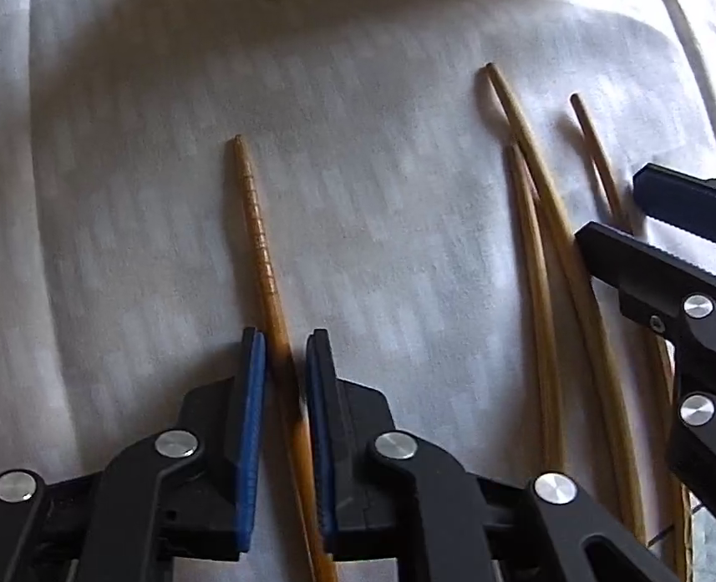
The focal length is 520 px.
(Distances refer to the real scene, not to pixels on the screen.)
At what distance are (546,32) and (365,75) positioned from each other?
6.9 cm

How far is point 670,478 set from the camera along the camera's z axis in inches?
5.89

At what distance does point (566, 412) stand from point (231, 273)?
0.105 metres

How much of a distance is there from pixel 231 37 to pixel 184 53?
0.015 m

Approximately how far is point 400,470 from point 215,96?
10.8 centimetres

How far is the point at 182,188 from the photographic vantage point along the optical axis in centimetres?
12.8

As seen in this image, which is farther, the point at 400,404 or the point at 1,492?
the point at 400,404

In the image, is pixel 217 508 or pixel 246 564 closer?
pixel 217 508

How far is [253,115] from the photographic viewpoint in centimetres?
13.3

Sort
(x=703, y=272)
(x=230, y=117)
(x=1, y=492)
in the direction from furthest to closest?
(x=230, y=117)
(x=703, y=272)
(x=1, y=492)

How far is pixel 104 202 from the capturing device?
124 millimetres

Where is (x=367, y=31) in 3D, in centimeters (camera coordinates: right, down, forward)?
(0.5, -7.7, 13.9)

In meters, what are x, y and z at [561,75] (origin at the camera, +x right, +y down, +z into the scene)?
(0.070, -0.068, 0.151)

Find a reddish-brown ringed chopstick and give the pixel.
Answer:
(258, 243)

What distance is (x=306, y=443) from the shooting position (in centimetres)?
12.9

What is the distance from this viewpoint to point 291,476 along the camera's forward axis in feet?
0.421

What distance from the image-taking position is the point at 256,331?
121mm

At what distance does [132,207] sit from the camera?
12.5cm
